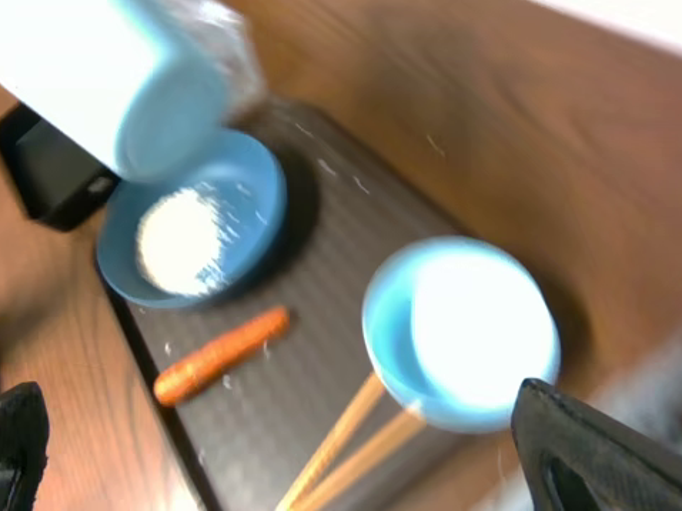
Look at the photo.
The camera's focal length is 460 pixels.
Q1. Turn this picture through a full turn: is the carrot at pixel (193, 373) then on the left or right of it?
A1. left

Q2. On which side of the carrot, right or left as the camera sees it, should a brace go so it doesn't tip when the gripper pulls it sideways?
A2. right

